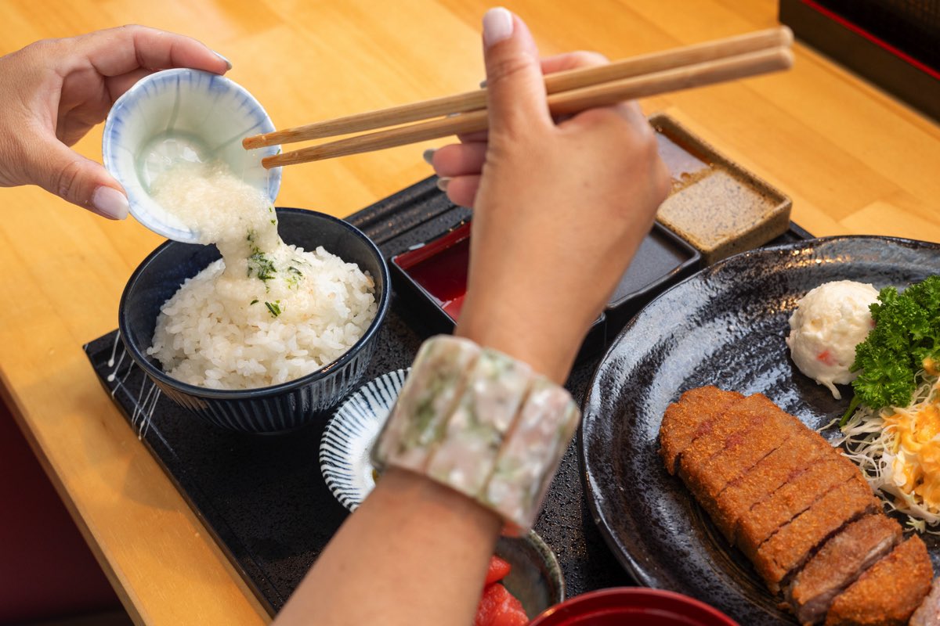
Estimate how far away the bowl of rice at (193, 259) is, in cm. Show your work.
Endpoints: (117, 312), (387, 312)
True size ≈ 12.0 cm
Apparent size = 387 - 117 = 270 px
Focal length ≈ 1520 px
Depth = focal length · true size / apparent size = 1520 · 12.0 / 270 = 67.6 cm
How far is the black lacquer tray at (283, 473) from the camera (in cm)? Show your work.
Endpoints: (88, 355), (704, 264)
True size ≈ 28.2 cm
Apparent size = √((704 - 88)² + (355 - 264)²) = 623 px
Depth = focal length · true size / apparent size = 1520 · 28.2 / 623 = 68.8 cm
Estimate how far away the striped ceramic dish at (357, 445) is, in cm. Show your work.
Endpoints: (391, 371), (349, 511)
True size ≈ 6.5 cm
Apparent size = √((391 - 349)² + (511 - 371)²) = 146 px
Depth = focal length · true size / apparent size = 1520 · 6.5 / 146 = 67.7 cm
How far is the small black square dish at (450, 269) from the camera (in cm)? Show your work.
Endpoints: (390, 260), (694, 265)
True size ≈ 14.8 cm
Apparent size = √((694 - 390)² + (265 - 260)²) = 304 px
Depth = focal length · true size / apparent size = 1520 · 14.8 / 304 = 74.0 cm
